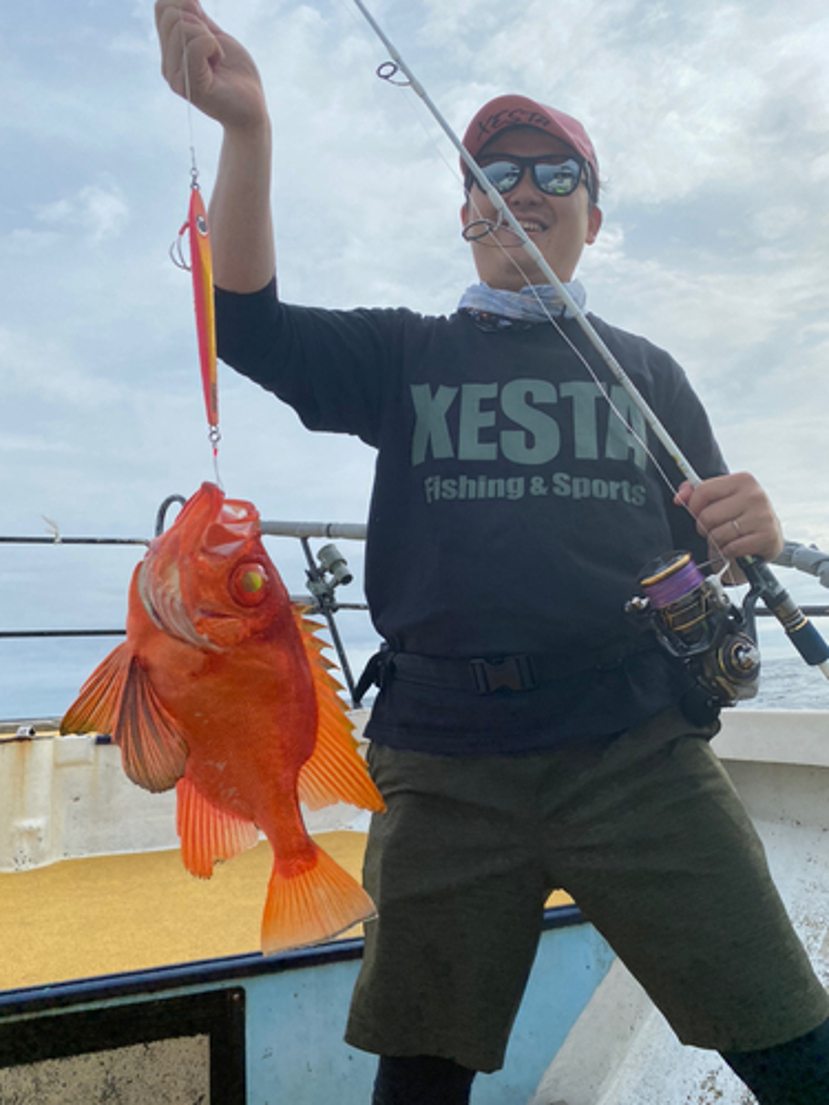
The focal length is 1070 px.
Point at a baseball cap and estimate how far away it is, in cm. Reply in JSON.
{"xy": [527, 118], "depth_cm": 137.5}
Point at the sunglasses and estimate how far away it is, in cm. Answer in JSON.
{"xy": [542, 173], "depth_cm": 135.2}
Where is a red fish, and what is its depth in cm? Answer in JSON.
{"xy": [231, 714], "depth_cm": 88.1}
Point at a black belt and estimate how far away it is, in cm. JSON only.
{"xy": [489, 668], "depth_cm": 112.9}
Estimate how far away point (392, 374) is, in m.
1.27
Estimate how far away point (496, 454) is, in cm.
120.3
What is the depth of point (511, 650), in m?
1.13
